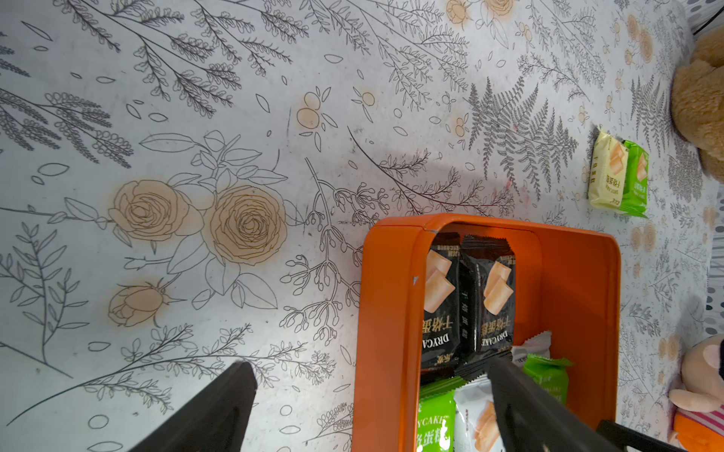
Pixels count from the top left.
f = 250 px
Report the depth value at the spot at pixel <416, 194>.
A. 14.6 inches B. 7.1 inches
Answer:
B
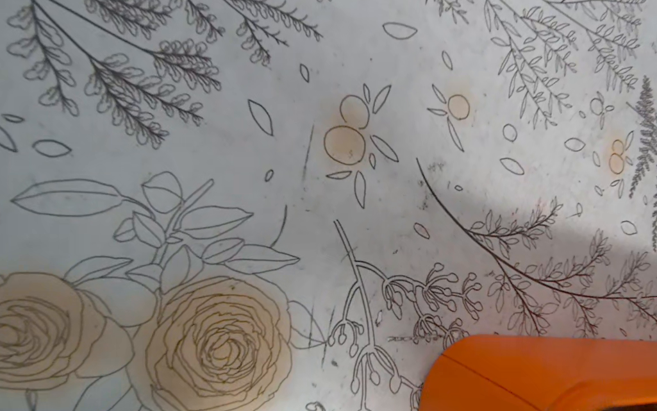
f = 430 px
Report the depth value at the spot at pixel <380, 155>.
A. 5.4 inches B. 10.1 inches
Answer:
A
